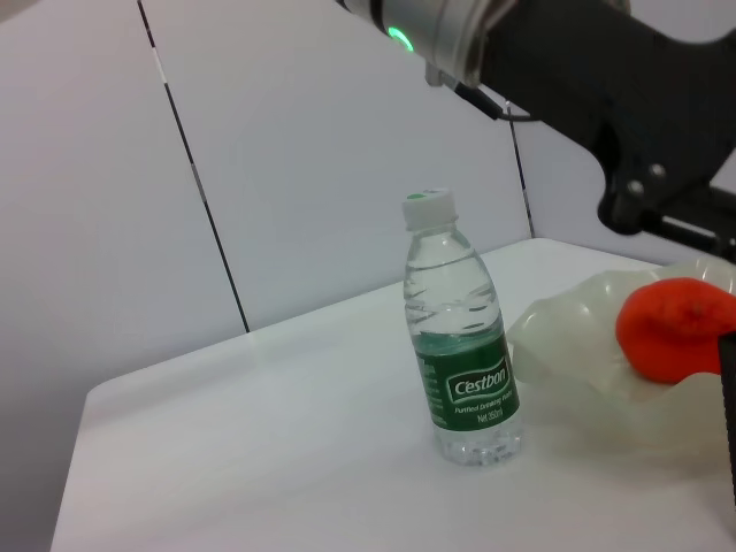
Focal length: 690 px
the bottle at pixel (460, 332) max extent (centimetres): 18
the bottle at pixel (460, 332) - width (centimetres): 6
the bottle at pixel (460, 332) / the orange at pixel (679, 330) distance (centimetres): 15
